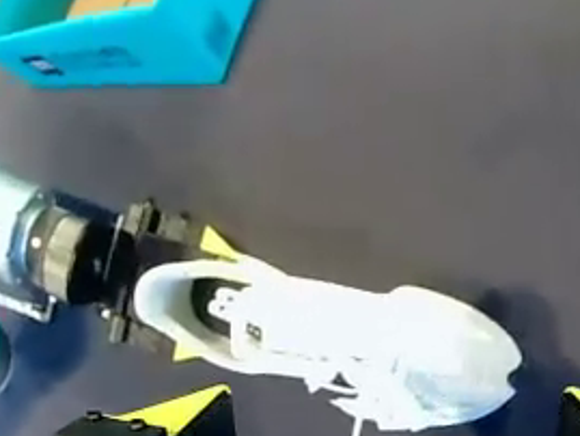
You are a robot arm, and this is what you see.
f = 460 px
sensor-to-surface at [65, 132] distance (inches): 22.1
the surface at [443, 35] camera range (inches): 15.9
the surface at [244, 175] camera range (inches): 17.4
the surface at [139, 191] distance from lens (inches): 19.2
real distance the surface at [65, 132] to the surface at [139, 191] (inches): 7.1
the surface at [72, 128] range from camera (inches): 21.9
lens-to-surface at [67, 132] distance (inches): 22.0
